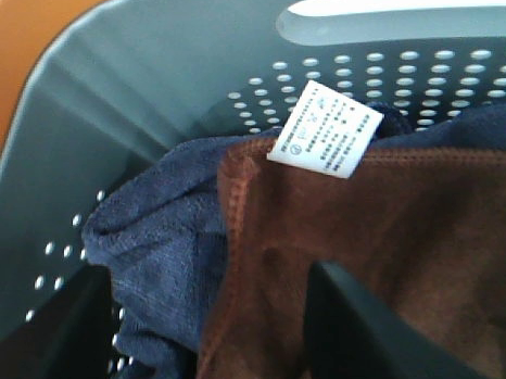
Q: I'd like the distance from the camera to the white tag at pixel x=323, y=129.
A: about 17.9 centimeters
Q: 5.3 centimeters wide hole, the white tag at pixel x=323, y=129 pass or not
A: yep
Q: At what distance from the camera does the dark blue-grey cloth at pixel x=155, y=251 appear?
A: about 18.9 centimeters
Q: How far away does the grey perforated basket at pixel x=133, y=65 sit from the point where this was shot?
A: about 16.7 centimeters
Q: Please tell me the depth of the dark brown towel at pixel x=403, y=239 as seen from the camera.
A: about 17.8 centimeters
